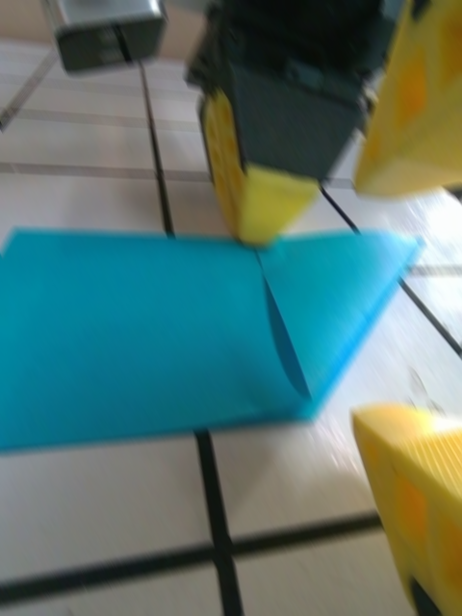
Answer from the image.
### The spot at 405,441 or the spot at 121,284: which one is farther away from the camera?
the spot at 121,284

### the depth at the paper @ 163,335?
12.7 centimetres

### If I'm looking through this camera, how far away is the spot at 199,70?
18.2 centimetres

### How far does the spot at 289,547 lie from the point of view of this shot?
8.4 centimetres

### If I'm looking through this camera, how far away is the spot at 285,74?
14.5 centimetres

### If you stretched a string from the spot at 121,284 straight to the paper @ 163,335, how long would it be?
3.1 centimetres

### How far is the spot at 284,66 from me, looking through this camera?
14.6 centimetres

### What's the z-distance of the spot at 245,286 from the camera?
15.2 centimetres

